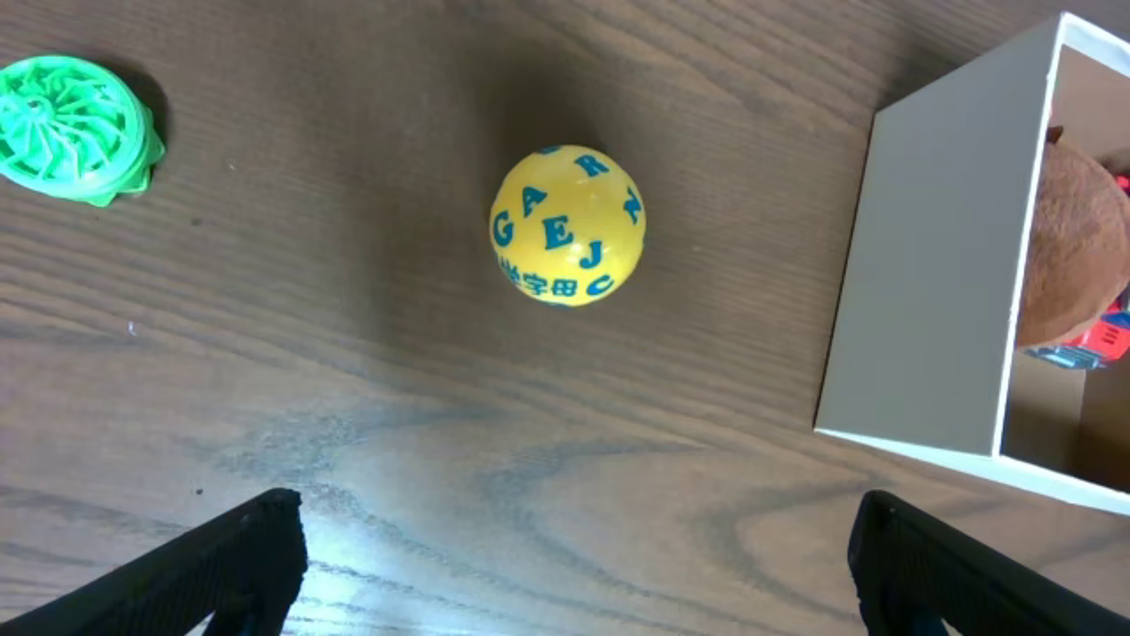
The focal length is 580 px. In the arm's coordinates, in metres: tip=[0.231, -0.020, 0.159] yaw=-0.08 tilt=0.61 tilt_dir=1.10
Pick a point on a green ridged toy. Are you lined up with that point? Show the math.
Green ridged toy: pixel (80, 143)
Going straight down, the gripper lands at: (465, 430)
Error right in the picture ≈ -0.146 m
Error up in the picture ≈ 0.108 m
Picture right, in the arm's axes = (cos(yaw), sin(yaw)) = (cos(-0.08), sin(-0.08)) = (0.997, -0.080)
Picture up, in the arm's axes = (-sin(yaw), cos(yaw)) = (0.080, 0.997)
Move = error right × picture right + error up × picture up = -0.146 × (0.997, -0.080) + 0.108 × (0.080, 0.997) = (-0.137, 0.119) m
Target = tip + move = (0.231, -0.020) + (-0.137, 0.119) = (0.094, 0.099) m
Length of the move = √((-0.137)² + 0.119²) = 0.181 m
Lined up (within 0.02 m)? 0.181 ≥ 0.02, so no
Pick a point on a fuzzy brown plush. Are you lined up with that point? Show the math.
Fuzzy brown plush: pixel (1077, 271)
Going straight down, the gripper lands at: (465, 430)
Error right in the picture ≈ 0.266 m
Error up in the picture ≈ 0.075 m
Picture right, in the arm's axes = (cos(yaw), sin(yaw)) = (cos(-0.08), sin(-0.08)) = (0.997, -0.080)
Picture up, in the arm's axes = (-sin(yaw), cos(yaw)) = (0.080, 0.997)
Move = error right × picture right + error up × picture up = 0.266 × (0.997, -0.080) + 0.075 × (0.080, 0.997) = (0.271, 0.053) m
Target = tip + move = (0.231, -0.020) + (0.271, 0.053) = (0.502, 0.033) m
Length of the move = √(0.271² + 0.053²) = 0.276 m
Lined up (within 0.02 m)? 0.276 ≥ 0.02, so no
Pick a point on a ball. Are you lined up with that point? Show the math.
Ball: pixel (567, 211)
Going straight down, the gripper lands at: (465, 430)
Error right in the picture ≈ 0.029 m
Error up in the picture ≈ 0.086 m
Picture right, in the arm's axes = (cos(yaw), sin(yaw)) = (cos(-0.08), sin(-0.08)) = (0.997, -0.080)
Picture up, in the arm's axes = (-sin(yaw), cos(yaw)) = (0.080, 0.997)
Move = error right × picture right + error up × picture up = 0.029 × (0.997, -0.080) + 0.086 × (0.080, 0.997) = (0.036, 0.083) m
Target = tip + move = (0.231, -0.020) + (0.036, 0.083) = (0.267, 0.063) m
Length of the move = √(0.036² + 0.083²) = 0.090 m
Lined up (within 0.02 m)? 0.090 ≥ 0.02, so no
